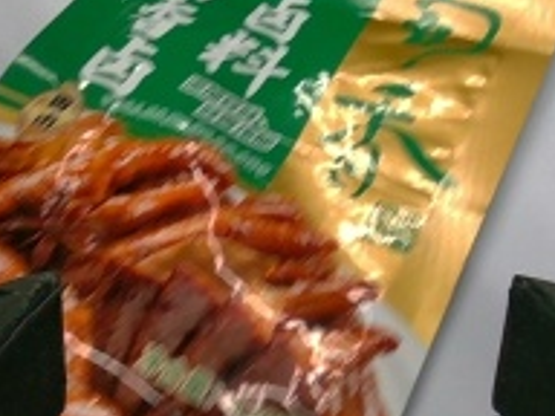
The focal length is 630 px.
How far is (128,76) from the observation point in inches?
8.14

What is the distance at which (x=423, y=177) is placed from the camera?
183 millimetres

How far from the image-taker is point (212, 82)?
20.4 centimetres

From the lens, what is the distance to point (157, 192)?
0.587 feet

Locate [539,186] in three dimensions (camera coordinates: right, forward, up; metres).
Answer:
(0.072, 0.182, 0.006)

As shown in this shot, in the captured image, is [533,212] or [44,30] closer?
[533,212]

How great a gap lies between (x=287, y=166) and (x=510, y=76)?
7.3 cm

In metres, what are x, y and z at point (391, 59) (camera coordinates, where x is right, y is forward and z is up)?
(0.035, 0.208, 0.047)

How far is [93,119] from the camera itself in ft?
0.644

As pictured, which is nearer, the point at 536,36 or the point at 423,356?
the point at 423,356

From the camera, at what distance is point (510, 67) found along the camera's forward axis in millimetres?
201

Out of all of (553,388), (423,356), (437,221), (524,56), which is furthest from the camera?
(524,56)

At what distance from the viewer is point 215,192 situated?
179mm

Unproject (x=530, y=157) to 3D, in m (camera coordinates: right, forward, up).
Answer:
(0.071, 0.188, 0.014)

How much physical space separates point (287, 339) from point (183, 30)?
118mm

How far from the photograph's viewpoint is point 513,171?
185mm

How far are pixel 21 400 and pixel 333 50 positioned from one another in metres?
0.165

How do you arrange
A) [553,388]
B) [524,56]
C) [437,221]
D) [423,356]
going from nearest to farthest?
[553,388], [423,356], [437,221], [524,56]

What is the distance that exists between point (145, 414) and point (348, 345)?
0.053 m

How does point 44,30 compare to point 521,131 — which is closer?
point 521,131

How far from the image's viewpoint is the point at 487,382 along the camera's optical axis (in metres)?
0.151

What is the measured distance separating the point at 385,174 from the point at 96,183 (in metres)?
0.084

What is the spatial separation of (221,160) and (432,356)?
0.080 meters
